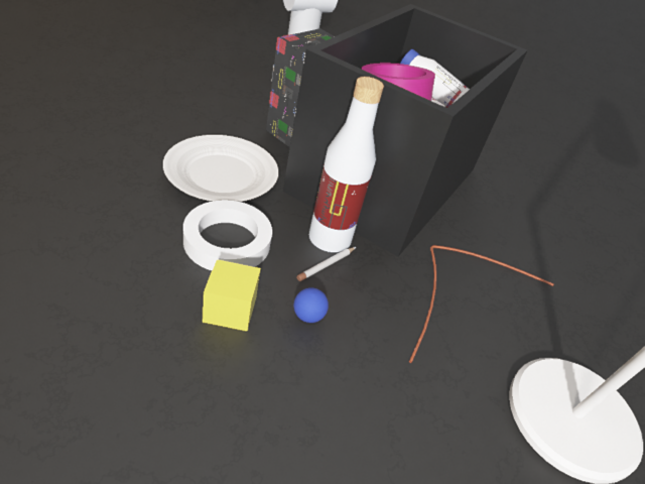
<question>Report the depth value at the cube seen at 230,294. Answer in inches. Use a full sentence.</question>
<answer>Looking through the camera, the cube seen at 230,294 is about 21.7 inches away.</answer>
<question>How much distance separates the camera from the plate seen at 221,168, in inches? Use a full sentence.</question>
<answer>The z-distance from the camera to the plate seen at 221,168 is 31.0 inches.</answer>
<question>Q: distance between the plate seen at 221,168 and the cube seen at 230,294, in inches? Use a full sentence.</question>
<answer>The estimated distance from the cube seen at 230,294 to the plate seen at 221,168 is 11.5 inches.</answer>
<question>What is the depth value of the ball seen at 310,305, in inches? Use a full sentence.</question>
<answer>The distance between the lens and the ball seen at 310,305 is 22.9 inches.</answer>
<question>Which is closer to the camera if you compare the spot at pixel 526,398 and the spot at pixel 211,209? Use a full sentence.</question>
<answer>Between the spot at pixel 211,209 and the spot at pixel 526,398, the nearer to the camera turns out to be the spot at pixel 526,398.</answer>
